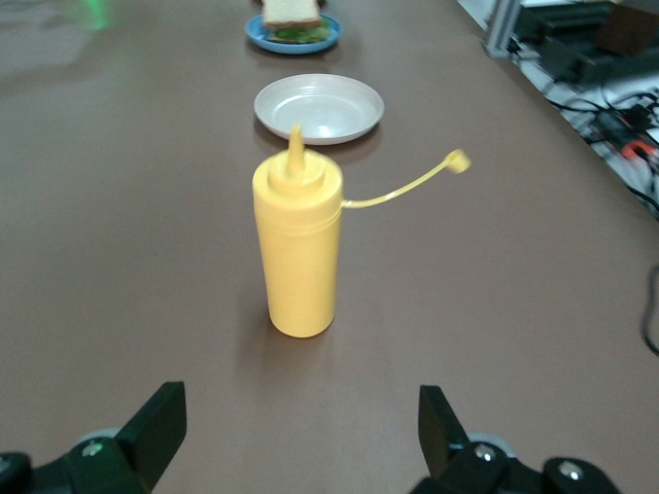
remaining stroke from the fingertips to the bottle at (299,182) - 10 centimeters
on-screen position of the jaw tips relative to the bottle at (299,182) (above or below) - below
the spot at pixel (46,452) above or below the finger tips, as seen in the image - below
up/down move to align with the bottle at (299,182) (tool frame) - up 9 centimeters
